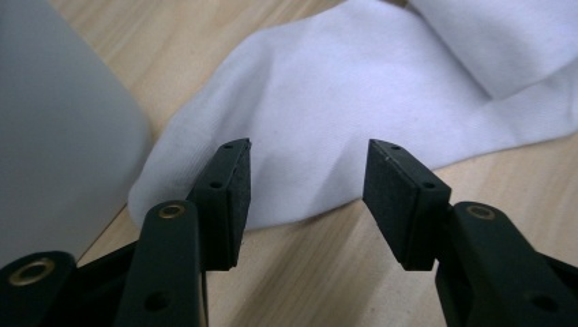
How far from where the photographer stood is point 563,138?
0.409 feet

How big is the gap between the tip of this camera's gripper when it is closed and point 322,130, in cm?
1.9

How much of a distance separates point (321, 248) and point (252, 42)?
0.305ft

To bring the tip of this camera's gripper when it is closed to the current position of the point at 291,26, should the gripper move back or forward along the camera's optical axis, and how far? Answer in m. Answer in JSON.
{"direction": "forward", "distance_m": 0.024}

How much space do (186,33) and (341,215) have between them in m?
0.11

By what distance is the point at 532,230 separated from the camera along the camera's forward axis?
0.12 metres

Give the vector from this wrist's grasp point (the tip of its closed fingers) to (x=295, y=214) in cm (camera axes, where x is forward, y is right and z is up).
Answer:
(0.4, -0.7, -1.8)

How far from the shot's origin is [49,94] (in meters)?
0.06

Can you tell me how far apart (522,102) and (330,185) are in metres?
0.09

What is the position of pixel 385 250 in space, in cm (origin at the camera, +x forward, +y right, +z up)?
(11.3, 3.7, -3.3)

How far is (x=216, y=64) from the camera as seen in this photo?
5.17 inches

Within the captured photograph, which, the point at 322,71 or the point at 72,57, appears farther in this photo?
the point at 322,71

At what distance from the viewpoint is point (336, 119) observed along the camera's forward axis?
4.88 inches

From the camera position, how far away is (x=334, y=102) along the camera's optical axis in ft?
0.41

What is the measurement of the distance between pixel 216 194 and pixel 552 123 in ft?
0.47

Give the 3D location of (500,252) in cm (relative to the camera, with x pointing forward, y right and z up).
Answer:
(5.7, 4.1, -1.7)

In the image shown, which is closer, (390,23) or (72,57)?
(72,57)

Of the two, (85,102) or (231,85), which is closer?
(85,102)

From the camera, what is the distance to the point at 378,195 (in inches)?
3.63

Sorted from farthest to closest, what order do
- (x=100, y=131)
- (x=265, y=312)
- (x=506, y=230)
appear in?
(x=265, y=312)
(x=100, y=131)
(x=506, y=230)

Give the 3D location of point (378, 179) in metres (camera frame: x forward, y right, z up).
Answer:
(0.092, 0.028, -0.005)

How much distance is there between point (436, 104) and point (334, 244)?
0.245 ft

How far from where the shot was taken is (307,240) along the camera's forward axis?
0.11 meters

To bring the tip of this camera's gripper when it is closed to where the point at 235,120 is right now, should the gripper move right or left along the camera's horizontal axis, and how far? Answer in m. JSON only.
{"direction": "left", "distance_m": 0.029}

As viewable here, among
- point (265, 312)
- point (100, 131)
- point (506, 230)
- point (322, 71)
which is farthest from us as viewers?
point (322, 71)

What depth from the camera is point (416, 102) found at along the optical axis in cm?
12.8

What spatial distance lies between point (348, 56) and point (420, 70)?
0.03 m
